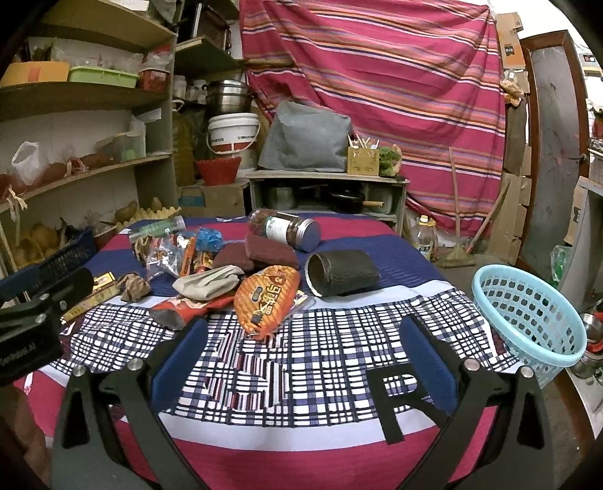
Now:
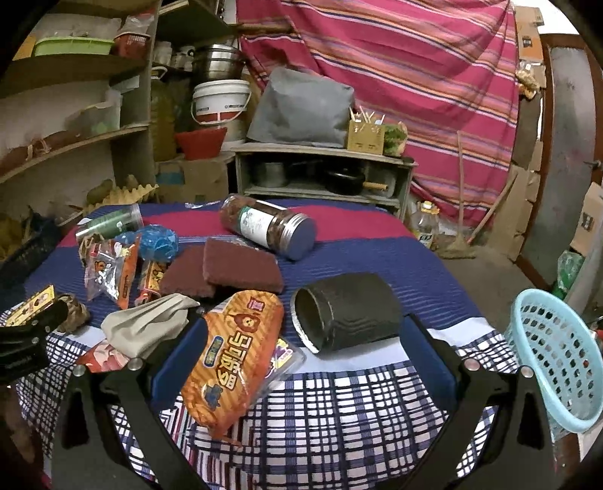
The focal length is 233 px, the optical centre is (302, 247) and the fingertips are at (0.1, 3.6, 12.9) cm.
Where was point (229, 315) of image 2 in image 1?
[266, 275]
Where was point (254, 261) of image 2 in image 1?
[279, 248]
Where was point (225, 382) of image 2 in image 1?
[265, 311]
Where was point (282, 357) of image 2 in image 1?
[300, 298]
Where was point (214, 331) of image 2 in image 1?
[256, 284]
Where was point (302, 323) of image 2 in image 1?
[312, 281]
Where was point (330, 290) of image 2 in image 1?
[329, 254]
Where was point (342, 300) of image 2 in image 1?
[336, 258]
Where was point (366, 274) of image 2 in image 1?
[354, 250]
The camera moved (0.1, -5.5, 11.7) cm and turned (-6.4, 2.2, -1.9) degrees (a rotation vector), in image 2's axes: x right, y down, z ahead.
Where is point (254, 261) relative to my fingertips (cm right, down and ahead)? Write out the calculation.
Same point in image 1: (279, 248)
Lens distortion: small
Corrected for the turn = (279, 248) rotated by (6.4, -2.2, 1.9) degrees = (270, 221)
Shift in y = 221 − 261 = -40 px
Pixels from centre = 221 − 247 = -26 px
Depth = (focal length × move down − pixels from centre × move ahead) / shift = (233 × (-5.5) − (-26) × 11.7) / (-40) = (-1281.5 − (-304.2)) / (-40) = -977.3 / (-40) = 24.4 cm
Right of the camera = (x − centre x) × depth / focal length = (254 − 302) × 24.4 / 233 = -5.0 cm
Down from the camera = (y − centre y) × depth / focal length = (261 − 247) × 24.4 / 233 = 1.5 cm
From the fingertips = (right, down, depth) − fingertips = (-5.0, 1.5, 24.4) − (0.1, 3.6, 12.9) = (-5.1, -2.1, 11.5) cm
Between the fingers? no
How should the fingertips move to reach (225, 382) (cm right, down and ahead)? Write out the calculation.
Same point in image 1: (265, 311)
Lens distortion: too large to triangulate
Estimated depth ≈ 13.5 cm
Right of the camera ≈ -5.3 cm
Down from the camera ≈ 9.4 cm
From the fingertips = (right, down, depth) − fingertips = (-5.3, 9.4, 13.5) − (0.1, 3.6, 12.9) = (-5.4, 5.8, 0.6) cm
Between the fingers? no
